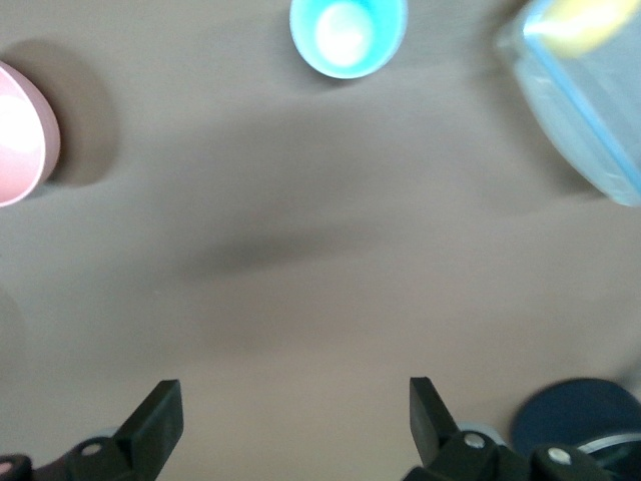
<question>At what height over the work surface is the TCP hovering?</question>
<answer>approximately 252 millimeters</answer>
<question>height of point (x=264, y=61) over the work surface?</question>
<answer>approximately 0 millimeters</answer>
